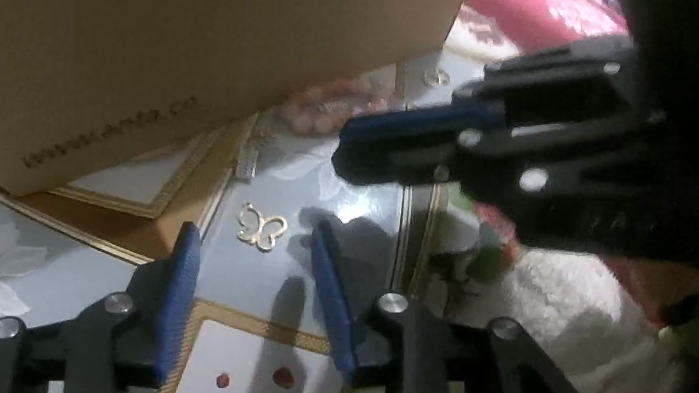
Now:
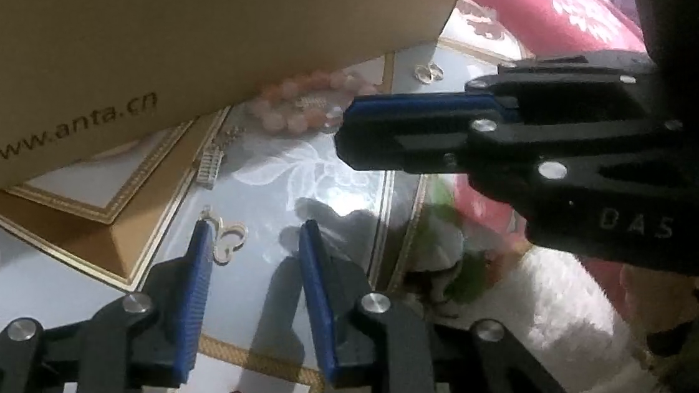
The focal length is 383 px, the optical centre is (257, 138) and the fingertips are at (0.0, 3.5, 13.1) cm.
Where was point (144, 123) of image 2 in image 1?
[185, 125]
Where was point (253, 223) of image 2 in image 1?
[290, 213]
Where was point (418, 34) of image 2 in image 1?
[425, 43]
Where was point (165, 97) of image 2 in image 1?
[204, 101]
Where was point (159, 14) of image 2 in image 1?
[205, 24]
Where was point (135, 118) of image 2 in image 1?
[177, 120]
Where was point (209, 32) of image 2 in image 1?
[247, 41]
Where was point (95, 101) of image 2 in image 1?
[140, 104]
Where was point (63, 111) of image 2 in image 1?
[109, 113]
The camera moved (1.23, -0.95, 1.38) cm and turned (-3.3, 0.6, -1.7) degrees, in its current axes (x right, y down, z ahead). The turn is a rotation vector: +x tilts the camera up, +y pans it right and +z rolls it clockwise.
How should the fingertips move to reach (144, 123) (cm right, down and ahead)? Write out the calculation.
Match in image 1: (185, 125)
Lens distortion: too large to triangulate
Estimated depth ≈ 15.1 cm
Right of the camera = (x - centre x) · depth / focal length = (144 - 257) · 15.1 / 383 = -4.5 cm
Down from the camera = (y - centre y) · depth / focal length = (123 - 138) · 15.1 / 383 = -0.6 cm
From the fingertips = (right, down, depth) - fingertips = (-4.5, -0.6, 15.1) - (0.0, 3.5, 13.1) = (-4.5, -4.1, 2.0) cm
Between the fingers? no
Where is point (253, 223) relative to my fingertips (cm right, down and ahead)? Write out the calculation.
Match in image 1: (290, 213)
Lens distortion: small
With the camera's turn undone = (290, 213) rotated by (3.3, -0.6, 1.7) degrees = (284, 191)
Disparity in y = 191 - 223 = -32 px
Pixels from centre = 191 - 138 = 53 px
Depth = (focal length · move down - pixels from centre · move ahead) / disparity = (383 · (-0.95) - 53 · 1.38) / (-32) = (-363.85 - 73.14) / (-32) = -436.99 / (-32) = 13.7 cm
Right of the camera = (x - centre x) · depth / focal length = (253 - 257) · 13.7 / 383 = -0.1 cm
Down from the camera = (y - centre y) · depth / focal length = (223 - 138) · 13.7 / 383 = 3.0 cm
From the fingertips = (right, down, depth) - fingertips = (-0.1, 3.0, 13.7) - (0.0, 3.5, 13.1) = (-0.1, -0.5, 0.6) cm
Between the fingers? maybe
